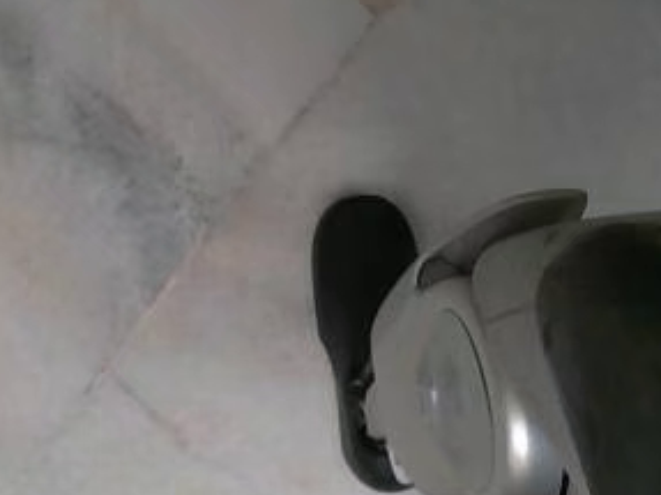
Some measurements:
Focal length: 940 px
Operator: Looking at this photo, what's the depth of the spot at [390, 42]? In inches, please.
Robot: 23.8 in.
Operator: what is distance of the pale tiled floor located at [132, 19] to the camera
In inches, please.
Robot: 23.2 in.
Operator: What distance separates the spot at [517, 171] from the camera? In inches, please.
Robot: 24.4 in.
